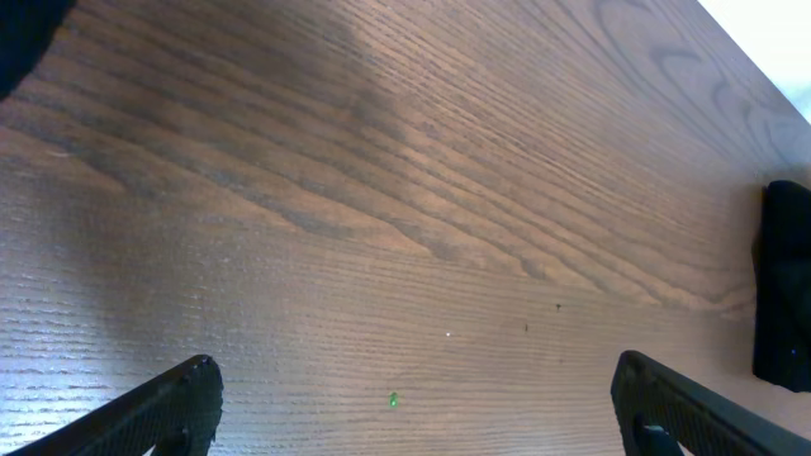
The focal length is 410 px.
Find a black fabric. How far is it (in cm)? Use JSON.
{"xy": [781, 366], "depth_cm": 52.6}
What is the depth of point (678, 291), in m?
0.43
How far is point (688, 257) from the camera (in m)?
0.44
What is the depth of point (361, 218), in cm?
23.1
